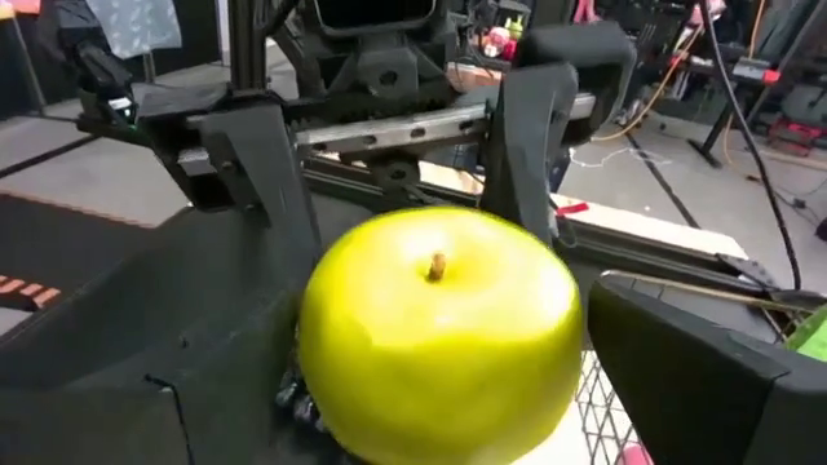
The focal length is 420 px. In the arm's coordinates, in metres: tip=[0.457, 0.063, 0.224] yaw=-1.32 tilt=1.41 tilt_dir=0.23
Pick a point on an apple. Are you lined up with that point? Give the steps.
Apple: pixel (439, 342)
Going straight down, the gripper lands at: (451, 302)
Error right in the image: about -0.006 m
Error up in the image: about -0.024 m
Image right, in the arm's axes = (cos(yaw), sin(yaw)) = (cos(-1.32), sin(-1.32)) = (0.248, -0.969)
Image up, in the arm's axes = (-sin(yaw), cos(yaw)) = (0.969, 0.248)
Move = error right * image right + error up * image up = -0.006 * (0.248, -0.969) + (-0.024) * (0.969, 0.248) = (-0.025, 0.000) m
New position = tip + move = (0.457, 0.063) + (-0.025, 0.000) = (0.432, 0.063) m
Length of the move = sqrt((-0.025)^2 + 0.000^2) = 0.025 m
Lined up (within 0.02 m)? 0.025 >= 0.02, so no
